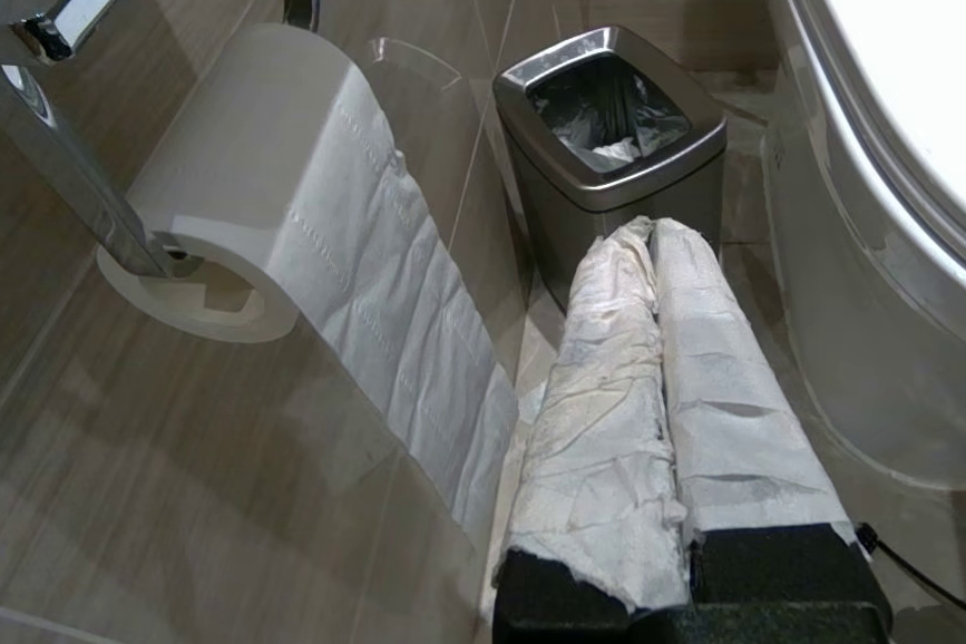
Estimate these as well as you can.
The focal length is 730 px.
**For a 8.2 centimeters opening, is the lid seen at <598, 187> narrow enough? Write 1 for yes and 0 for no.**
0

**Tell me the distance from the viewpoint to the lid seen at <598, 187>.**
The lid seen at <598, 187> sits about 63.9 centimeters away.

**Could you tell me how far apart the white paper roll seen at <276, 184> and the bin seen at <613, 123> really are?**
Around 60.9 centimeters, point to point.

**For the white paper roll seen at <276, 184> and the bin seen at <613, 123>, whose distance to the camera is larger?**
The more distant is the bin.

